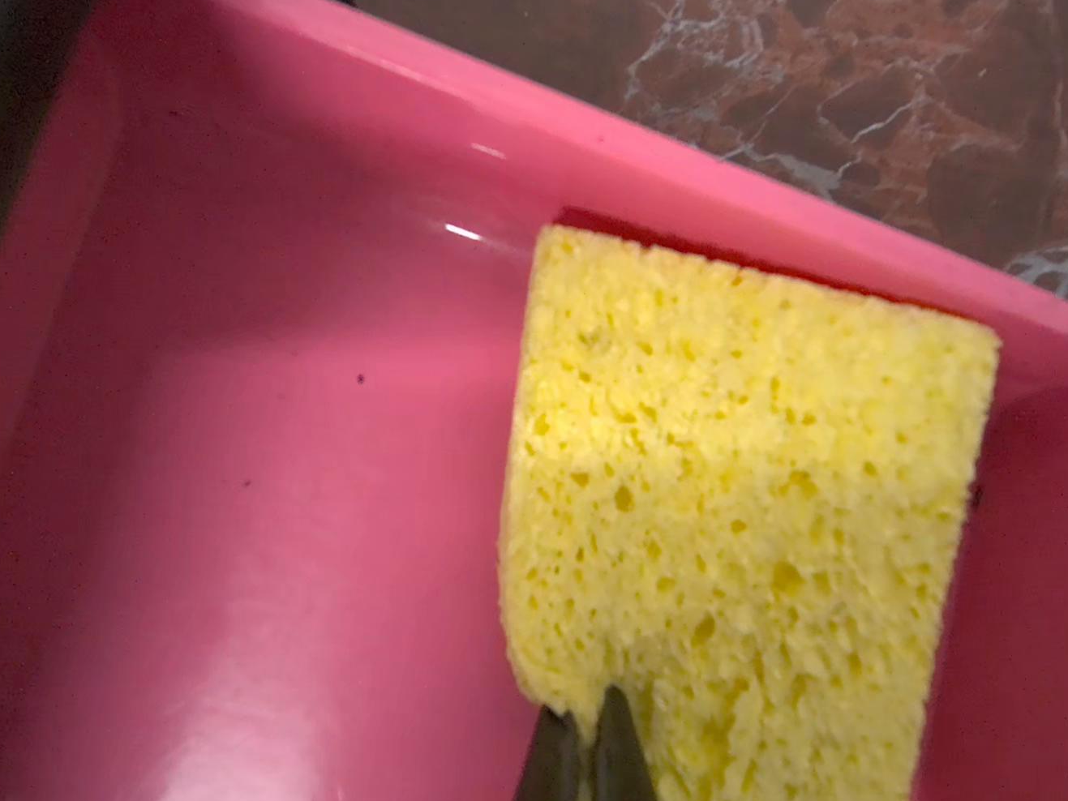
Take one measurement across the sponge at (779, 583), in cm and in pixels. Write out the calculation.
True span ≈ 7.3 cm
Edges: (501, 529), (943, 615)
Apparent span = sqrt((943 - 501)^2 + (615 - 529)^2) = 450 px
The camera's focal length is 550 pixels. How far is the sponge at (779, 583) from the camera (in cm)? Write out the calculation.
Distance = focal length * true span / apparent span = 550 * 7.3 / 450 = 8.9 cm
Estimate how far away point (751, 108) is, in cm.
16.6
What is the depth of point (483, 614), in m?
0.099
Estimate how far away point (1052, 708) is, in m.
0.095
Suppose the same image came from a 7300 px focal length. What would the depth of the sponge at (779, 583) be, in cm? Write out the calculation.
Distance = focal length * true span / apparent span = 7300 * 7.3 / 450 = 118.4 cm
